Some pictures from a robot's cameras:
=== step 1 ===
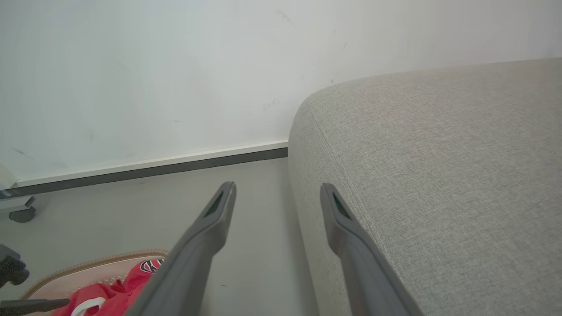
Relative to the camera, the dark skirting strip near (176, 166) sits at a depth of 75.3 centimetres.
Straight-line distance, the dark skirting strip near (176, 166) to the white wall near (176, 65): 34.1 centimetres.
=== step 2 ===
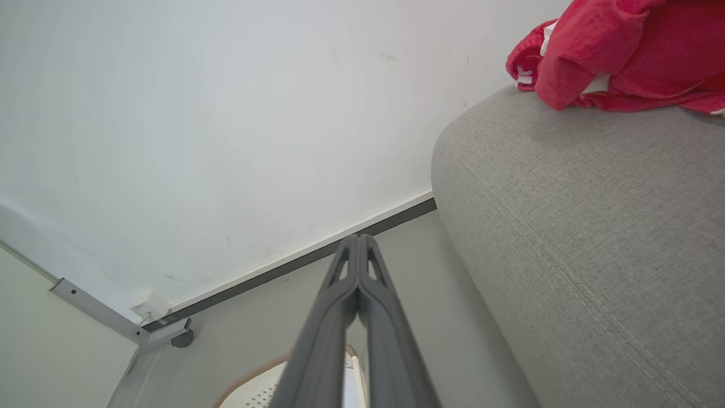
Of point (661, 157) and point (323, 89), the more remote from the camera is point (323, 89).
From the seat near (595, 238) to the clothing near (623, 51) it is 13.9 centimetres.
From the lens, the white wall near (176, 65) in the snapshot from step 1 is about 54.8 centimetres away.
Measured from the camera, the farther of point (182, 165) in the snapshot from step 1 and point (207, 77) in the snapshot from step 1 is point (182, 165) in the snapshot from step 1.
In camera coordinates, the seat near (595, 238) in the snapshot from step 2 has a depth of 19.3 centimetres.
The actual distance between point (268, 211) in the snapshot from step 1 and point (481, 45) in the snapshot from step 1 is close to 79.3 centimetres.
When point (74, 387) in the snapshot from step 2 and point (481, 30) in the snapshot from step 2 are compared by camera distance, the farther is point (74, 387) in the snapshot from step 2.
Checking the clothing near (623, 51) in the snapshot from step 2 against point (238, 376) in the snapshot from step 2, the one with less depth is the clothing near (623, 51) in the snapshot from step 2.
